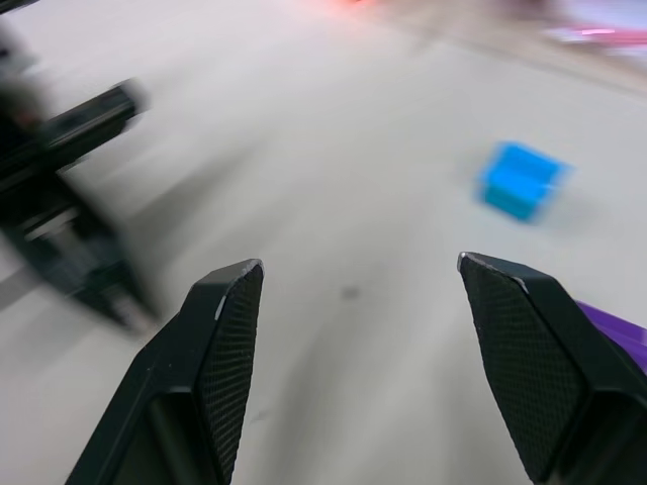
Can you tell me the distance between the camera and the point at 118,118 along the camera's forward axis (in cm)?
17.9

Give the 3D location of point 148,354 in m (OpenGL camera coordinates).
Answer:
(-0.028, -0.018, -0.063)

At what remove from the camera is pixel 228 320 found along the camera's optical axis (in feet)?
0.231

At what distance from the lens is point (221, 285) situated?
0.247 feet

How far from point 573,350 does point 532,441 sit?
0.022m

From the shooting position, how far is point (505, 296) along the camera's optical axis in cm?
7.8

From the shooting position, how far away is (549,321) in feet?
0.213

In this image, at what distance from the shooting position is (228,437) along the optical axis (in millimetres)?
70

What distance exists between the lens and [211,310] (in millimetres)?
69

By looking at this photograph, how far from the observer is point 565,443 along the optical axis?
62mm

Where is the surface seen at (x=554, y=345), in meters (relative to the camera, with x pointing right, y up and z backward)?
(0.037, -0.017, -0.062)

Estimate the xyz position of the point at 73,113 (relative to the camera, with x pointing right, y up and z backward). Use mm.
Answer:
(-110, 55, -171)

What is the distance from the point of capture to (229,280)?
0.078m
